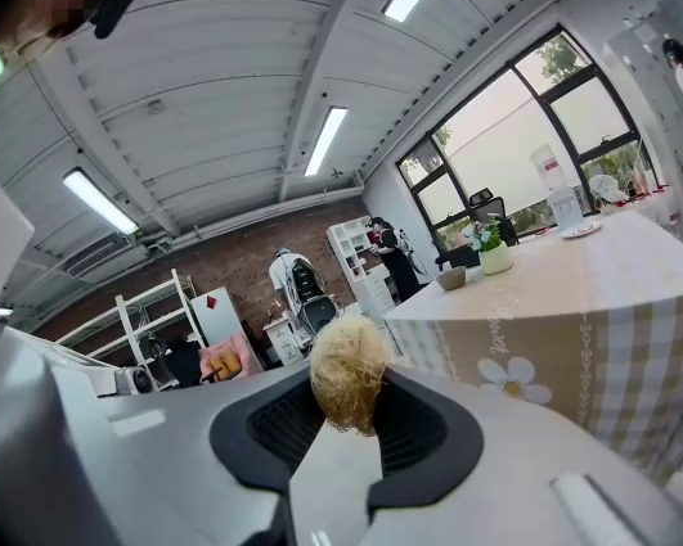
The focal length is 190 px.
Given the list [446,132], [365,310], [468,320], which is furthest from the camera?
[365,310]

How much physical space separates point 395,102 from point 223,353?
4.17m

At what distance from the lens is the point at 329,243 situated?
3.93 meters

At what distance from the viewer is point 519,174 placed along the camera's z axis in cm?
186.2

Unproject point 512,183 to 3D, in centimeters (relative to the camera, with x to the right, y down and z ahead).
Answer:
(236.6, -126.3, 199.0)

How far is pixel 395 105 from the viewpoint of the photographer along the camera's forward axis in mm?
2266

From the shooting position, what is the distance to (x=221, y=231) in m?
3.00

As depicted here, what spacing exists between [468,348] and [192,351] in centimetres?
284.9

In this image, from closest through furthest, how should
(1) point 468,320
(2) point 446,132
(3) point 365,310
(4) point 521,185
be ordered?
(1) point 468,320 < (4) point 521,185 < (2) point 446,132 < (3) point 365,310

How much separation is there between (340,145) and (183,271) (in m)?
3.39

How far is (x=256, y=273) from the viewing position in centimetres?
332.2

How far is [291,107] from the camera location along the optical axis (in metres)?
1.75

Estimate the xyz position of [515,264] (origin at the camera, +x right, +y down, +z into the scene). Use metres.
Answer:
(0.557, -0.028, 0.491)

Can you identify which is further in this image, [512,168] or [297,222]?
[297,222]

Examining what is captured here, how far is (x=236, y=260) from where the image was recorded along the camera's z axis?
3.22m

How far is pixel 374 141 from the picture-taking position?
308.0cm

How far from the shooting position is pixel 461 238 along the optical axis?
0.78 m

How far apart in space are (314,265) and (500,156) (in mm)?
3582

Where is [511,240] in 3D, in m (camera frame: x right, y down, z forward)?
(2.113, -0.403, 1.914)

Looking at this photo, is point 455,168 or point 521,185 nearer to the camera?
point 521,185

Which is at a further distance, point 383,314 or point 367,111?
point 383,314

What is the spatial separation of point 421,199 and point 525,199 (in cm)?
184.6

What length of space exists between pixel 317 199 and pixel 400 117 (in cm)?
208.9
